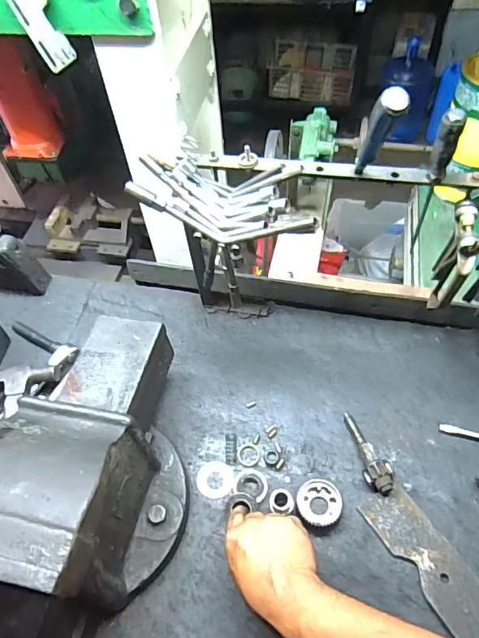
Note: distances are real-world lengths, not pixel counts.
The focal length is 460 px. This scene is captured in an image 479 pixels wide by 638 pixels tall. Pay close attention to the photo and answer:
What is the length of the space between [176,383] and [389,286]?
46.5cm

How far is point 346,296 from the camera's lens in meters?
0.797

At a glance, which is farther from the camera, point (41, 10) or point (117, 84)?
point (117, 84)

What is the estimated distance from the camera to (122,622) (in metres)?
0.567

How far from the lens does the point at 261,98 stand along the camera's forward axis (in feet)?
8.416

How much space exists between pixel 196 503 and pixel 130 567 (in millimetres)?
117

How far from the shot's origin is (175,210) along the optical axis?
1.814 ft

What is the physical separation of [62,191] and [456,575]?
2.421 metres

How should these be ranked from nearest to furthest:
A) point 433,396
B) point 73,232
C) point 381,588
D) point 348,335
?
point 381,588 → point 433,396 → point 348,335 → point 73,232

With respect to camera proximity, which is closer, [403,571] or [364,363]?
[403,571]

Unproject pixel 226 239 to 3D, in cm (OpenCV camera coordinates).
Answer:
(-1.5, -9.5, 55.0)

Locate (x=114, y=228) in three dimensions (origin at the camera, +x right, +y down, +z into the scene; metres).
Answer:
(-0.323, -0.233, 1.182)

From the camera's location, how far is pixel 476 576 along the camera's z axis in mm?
571

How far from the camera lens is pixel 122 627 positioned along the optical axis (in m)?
0.564

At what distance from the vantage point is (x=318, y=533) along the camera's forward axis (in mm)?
614

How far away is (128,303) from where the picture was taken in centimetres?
87.8

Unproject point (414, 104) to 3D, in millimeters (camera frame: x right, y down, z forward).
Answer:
(943, -1157, 2472)

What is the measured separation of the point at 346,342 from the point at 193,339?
269mm

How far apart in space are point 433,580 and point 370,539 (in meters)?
0.083

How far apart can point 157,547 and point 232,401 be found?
0.794 feet

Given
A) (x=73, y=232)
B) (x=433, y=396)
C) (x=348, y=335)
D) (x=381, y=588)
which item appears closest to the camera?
(x=381, y=588)

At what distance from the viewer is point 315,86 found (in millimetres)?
2490

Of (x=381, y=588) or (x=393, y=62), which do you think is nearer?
(x=381, y=588)
